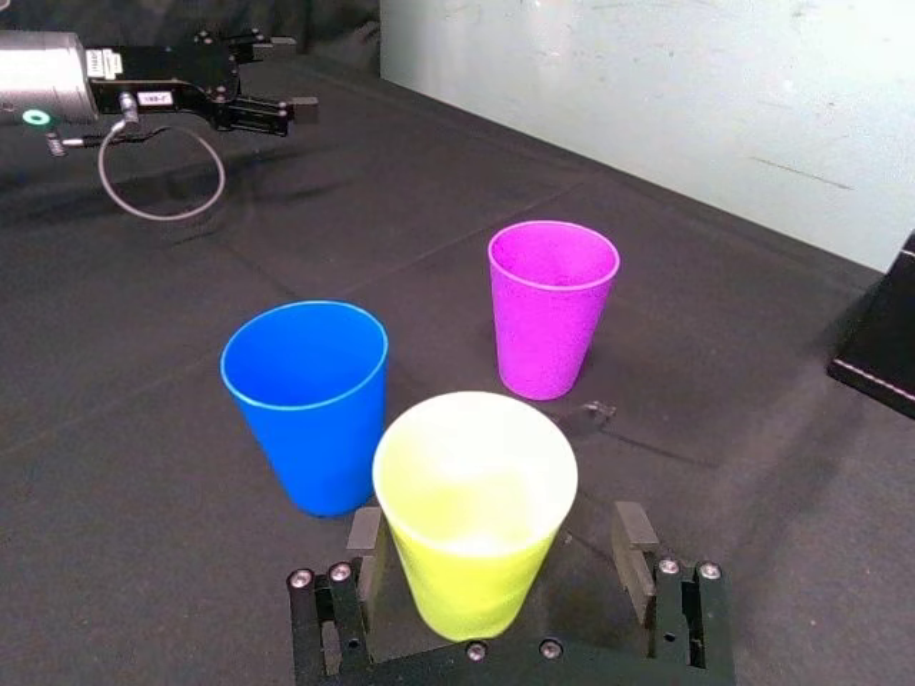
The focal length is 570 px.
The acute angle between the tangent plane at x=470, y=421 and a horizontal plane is 76 deg.
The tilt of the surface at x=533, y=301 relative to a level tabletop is 82 deg.
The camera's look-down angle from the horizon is 40 deg.
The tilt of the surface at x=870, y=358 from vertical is 2 deg.
